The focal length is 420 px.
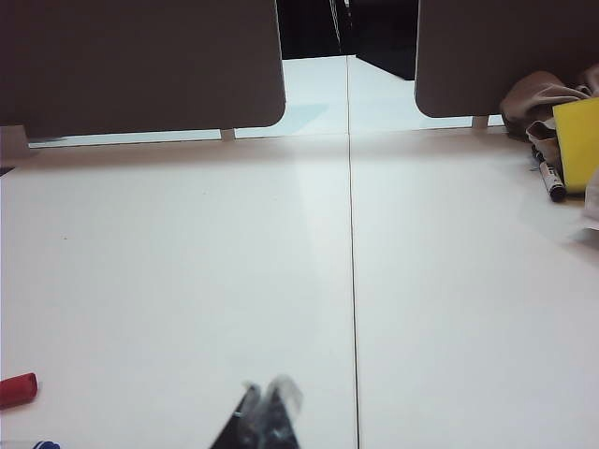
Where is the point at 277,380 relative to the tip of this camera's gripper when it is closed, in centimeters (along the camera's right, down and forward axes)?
(-0.9, 6.6, 18.3)

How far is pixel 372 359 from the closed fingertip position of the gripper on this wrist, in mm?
207

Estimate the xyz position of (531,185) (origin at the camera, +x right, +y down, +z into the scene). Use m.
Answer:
(0.261, -0.043, 0.494)

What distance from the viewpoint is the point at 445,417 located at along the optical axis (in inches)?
9.74

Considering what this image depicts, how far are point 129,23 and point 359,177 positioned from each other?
403 millimetres

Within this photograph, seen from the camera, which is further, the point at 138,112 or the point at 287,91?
the point at 287,91

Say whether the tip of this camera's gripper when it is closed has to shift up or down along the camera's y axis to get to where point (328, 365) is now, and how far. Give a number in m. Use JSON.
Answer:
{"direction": "down", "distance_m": 0.058}

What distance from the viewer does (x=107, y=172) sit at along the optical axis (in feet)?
2.041

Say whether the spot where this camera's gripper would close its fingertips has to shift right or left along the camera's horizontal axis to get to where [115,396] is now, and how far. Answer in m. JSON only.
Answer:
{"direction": "left", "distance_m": 0.114}

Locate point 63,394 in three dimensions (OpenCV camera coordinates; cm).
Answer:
(-15.9, 11.3, 28.1)

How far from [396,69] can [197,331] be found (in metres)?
0.928

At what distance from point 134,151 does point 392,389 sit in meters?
0.588

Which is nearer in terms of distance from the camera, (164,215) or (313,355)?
(313,355)

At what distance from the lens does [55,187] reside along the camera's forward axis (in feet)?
1.923

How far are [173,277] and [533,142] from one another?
0.449m

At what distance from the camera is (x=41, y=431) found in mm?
257

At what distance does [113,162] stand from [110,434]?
1.629 ft

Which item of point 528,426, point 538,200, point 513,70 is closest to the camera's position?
point 528,426

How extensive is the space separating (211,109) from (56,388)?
49.1cm

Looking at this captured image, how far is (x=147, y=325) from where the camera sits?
0.333 metres

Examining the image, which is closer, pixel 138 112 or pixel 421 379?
pixel 421 379

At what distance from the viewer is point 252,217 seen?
18.67 inches

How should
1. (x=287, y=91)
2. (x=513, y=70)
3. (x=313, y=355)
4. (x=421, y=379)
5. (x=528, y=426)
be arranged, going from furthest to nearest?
(x=287, y=91) > (x=513, y=70) > (x=313, y=355) > (x=421, y=379) > (x=528, y=426)

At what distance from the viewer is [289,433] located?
24.3cm

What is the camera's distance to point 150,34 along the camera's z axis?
2.048 ft

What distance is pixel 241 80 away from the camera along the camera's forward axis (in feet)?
2.141

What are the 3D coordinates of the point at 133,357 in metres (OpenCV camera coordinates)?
(-0.122, 0.096, 0.305)
